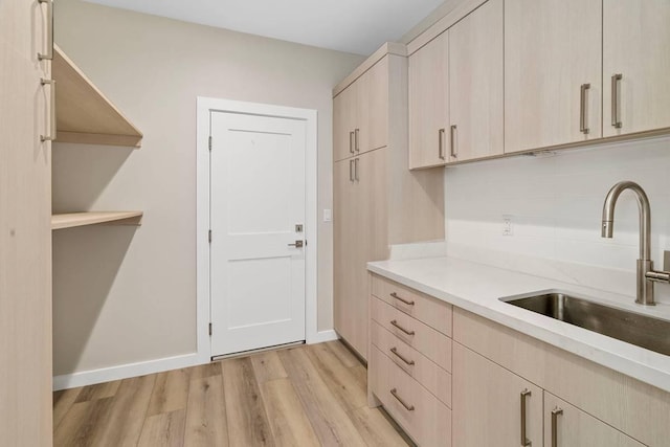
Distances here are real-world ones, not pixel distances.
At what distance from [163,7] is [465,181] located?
2.49m

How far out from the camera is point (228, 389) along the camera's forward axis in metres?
2.17

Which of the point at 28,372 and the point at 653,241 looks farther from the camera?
the point at 653,241

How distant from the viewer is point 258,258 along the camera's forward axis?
2.72m

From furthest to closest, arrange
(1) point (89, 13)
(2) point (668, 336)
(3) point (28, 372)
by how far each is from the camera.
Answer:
1. (1) point (89, 13)
2. (2) point (668, 336)
3. (3) point (28, 372)

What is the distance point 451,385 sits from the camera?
51.9 inches

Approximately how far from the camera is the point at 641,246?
3.87ft

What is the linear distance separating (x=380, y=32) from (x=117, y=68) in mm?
2045

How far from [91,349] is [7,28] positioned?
7.48 ft

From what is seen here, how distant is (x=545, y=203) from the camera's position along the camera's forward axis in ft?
5.34

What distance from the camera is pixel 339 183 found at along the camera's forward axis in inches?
111

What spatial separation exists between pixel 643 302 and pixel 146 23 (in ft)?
11.0

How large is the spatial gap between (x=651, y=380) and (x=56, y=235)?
3043mm

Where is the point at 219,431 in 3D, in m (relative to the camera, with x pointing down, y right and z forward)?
(1.16, -0.65, 1.77)

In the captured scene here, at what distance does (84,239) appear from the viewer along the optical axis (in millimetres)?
2252

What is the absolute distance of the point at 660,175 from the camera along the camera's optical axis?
1.21 meters

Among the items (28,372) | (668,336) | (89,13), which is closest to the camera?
(28,372)

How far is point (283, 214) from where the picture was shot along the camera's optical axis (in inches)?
110

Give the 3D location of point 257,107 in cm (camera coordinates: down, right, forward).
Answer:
(-98, -66, 266)

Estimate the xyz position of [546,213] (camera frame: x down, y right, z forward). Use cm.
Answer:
(-5, 109, 162)

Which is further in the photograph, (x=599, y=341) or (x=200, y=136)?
(x=200, y=136)

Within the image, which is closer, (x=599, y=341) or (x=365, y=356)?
(x=599, y=341)

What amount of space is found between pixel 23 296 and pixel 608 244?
2.05 meters
